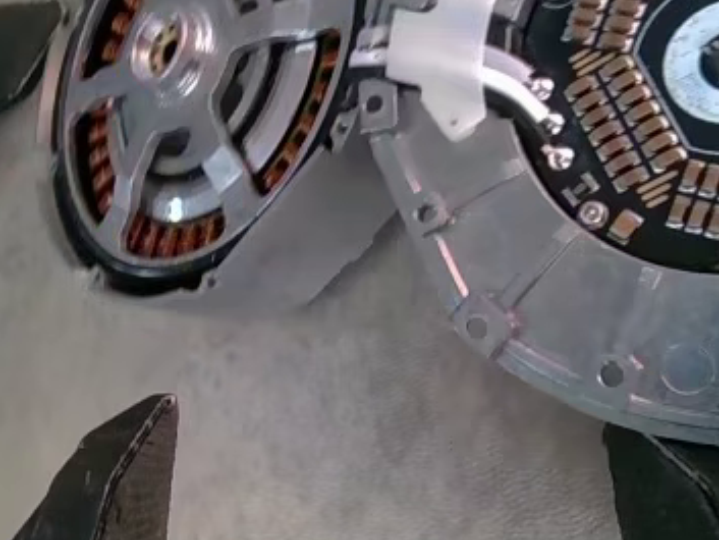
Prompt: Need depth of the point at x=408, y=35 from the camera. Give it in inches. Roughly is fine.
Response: Approx. 4in

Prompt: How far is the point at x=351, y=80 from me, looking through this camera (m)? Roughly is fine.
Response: Approx. 0.12m

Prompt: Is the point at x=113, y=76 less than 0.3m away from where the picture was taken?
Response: Yes

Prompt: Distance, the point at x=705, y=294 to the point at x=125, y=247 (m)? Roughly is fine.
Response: Approx. 0.10m

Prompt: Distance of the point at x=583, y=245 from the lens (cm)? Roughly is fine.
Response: Approx. 10cm

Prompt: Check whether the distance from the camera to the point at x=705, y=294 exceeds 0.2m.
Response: No

